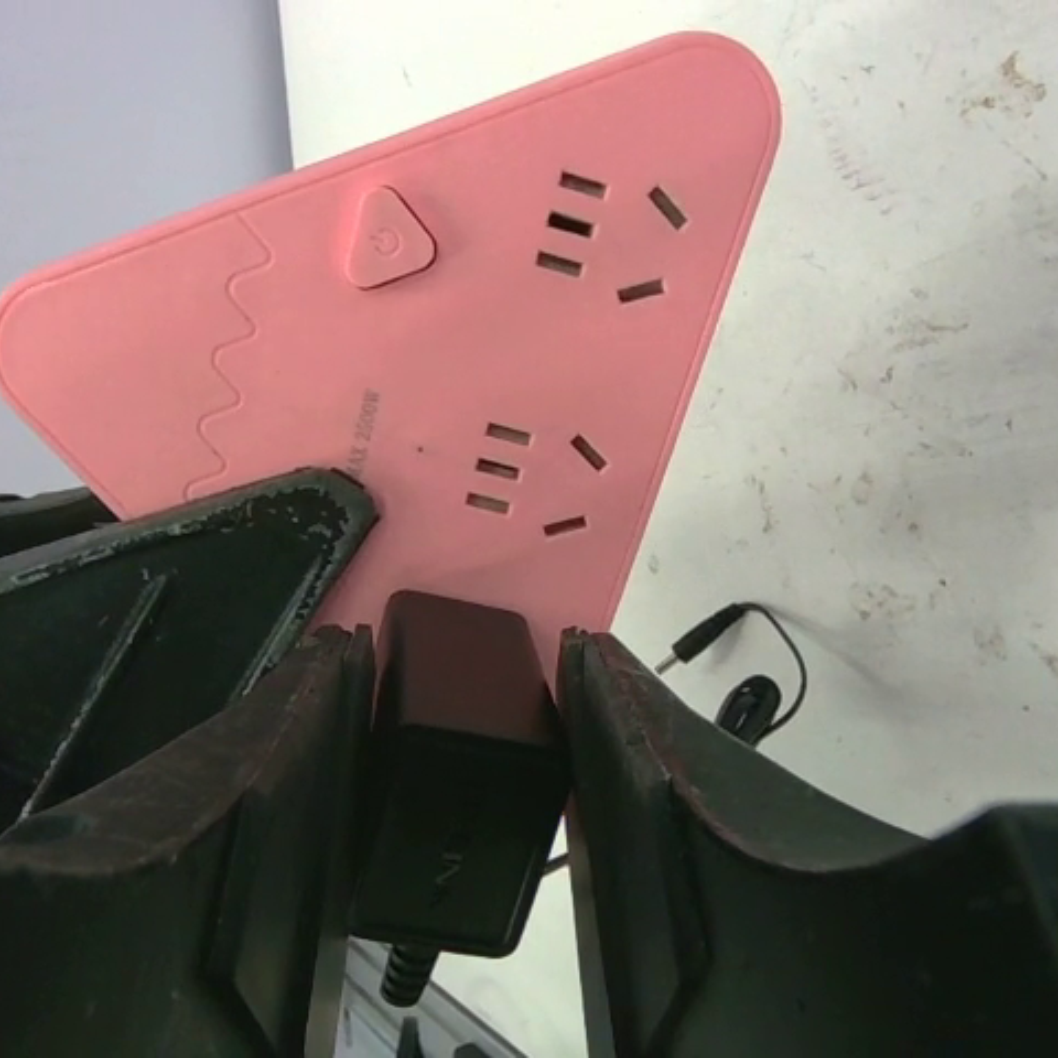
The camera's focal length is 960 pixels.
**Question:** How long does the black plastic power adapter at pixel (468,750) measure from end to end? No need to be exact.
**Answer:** 55 mm

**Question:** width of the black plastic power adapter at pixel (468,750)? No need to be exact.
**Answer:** 25 mm

